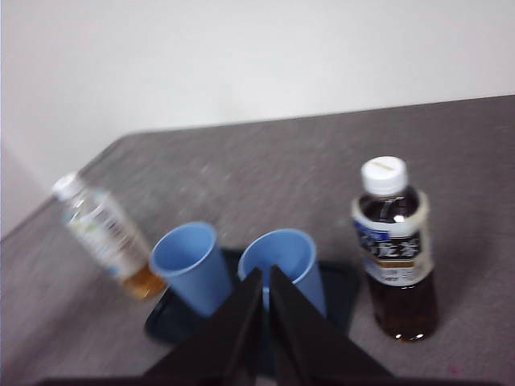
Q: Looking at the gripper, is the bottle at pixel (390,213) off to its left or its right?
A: Right
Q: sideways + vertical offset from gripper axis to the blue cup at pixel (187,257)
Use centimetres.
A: 10.1 centimetres to the left, 18.1 centimetres down
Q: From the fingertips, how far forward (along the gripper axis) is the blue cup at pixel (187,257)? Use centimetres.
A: Roughly 30.9 centimetres
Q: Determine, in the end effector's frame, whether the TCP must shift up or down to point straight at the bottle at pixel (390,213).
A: Down
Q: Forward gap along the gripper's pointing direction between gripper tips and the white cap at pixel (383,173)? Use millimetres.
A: Roughly 161 millimetres
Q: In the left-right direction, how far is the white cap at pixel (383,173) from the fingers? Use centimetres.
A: 9.1 centimetres to the right
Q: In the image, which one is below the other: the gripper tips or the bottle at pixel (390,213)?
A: The gripper tips
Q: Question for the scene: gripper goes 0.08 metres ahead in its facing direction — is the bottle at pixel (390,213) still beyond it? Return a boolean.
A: True
